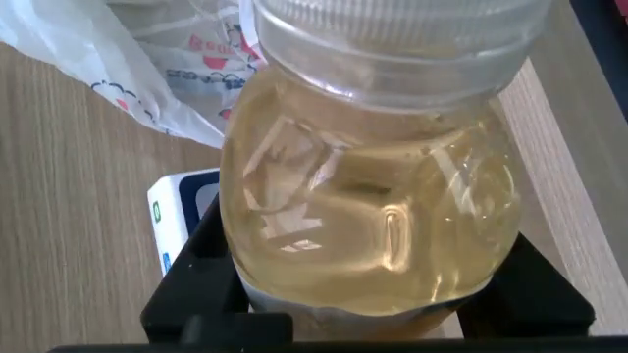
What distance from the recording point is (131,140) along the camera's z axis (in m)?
0.31

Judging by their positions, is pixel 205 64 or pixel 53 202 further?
pixel 205 64

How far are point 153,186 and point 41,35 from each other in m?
0.14

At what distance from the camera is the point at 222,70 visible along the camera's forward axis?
0.38m

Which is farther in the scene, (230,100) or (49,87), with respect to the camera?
(230,100)

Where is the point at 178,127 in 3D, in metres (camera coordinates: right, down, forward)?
(-0.125, -0.045, 0.295)

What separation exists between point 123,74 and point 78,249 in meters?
0.15

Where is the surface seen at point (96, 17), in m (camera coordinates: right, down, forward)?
(-0.181, -0.133, 0.265)

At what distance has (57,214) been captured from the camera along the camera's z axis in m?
0.26

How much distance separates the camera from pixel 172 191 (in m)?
0.26

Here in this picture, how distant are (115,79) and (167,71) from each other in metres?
0.08

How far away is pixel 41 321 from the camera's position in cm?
23.7

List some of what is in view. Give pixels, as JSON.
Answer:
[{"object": "jar", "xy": [368, 186]}]

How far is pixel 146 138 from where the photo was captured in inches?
12.37

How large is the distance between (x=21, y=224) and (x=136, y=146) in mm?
106

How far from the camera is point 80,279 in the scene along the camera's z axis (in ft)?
0.84

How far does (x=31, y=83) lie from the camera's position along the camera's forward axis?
0.28 m
